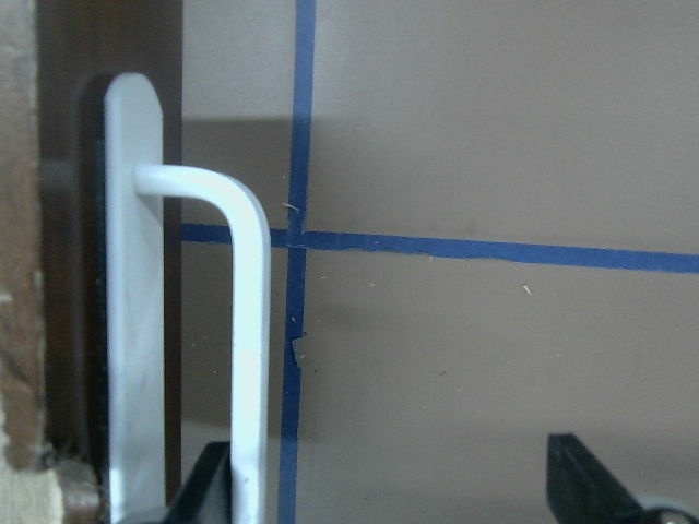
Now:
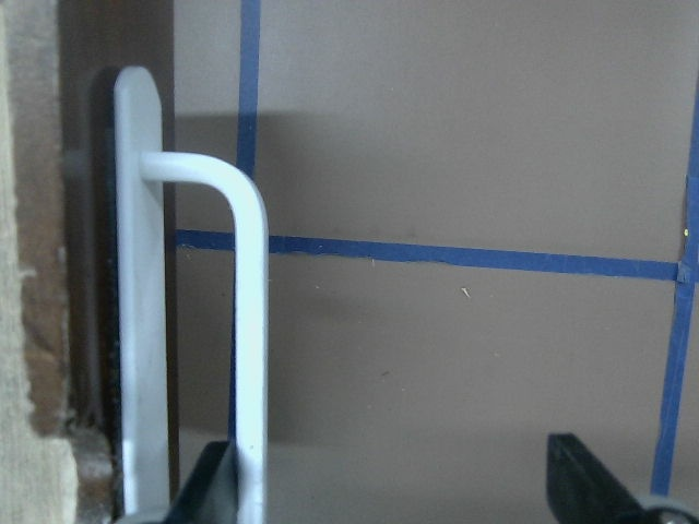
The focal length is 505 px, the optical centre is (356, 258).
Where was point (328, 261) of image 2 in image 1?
[384, 258]
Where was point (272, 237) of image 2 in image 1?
[326, 235]
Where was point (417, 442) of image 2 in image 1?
[475, 444]
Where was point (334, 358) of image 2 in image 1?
[390, 357]
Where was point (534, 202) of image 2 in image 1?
[601, 196]
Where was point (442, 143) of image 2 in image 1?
[504, 135]
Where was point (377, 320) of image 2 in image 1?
[434, 318]
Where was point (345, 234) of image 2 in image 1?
[402, 230]
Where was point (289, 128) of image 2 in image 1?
[345, 121]
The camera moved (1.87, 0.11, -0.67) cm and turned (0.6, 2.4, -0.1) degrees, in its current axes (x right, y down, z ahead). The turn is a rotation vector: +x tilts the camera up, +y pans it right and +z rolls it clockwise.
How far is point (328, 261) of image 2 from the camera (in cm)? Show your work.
Same point in image 1: (384, 258)
Lens distortion: small
Corrected for the turn = (384, 258) rotated by (-0.6, -2.4, 0.1) degrees = (363, 263)
Parallax in x = 363 - 328 = 35 px
Pixels from centre = 363 - 356 = 7 px
Depth = (focal length * move right - pixels from centre * move ahead) / parallax = (505 * 1.87 - 7 * (-0.67)) / 35 = (944.35 - (-4.69)) / 35 = 949.04 / 35 = 27.1 cm
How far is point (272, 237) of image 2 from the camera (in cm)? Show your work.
Same point in image 1: (326, 235)
Lens distortion: small
Corrected for the turn = (326, 235) rotated by (-0.6, -2.4, 0.1) degrees = (305, 240)
Parallax in x = 305 - 272 = 33 px
Pixels from centre = 305 - 356 = -51 px
Depth = (focal length * move right - pixels from centre * move ahead) / parallax = (505 * 1.87 - (-51) * (-0.67)) / 33 = (944.35 - 34.17) / 33 = 910.18 / 33 = 27.6 cm
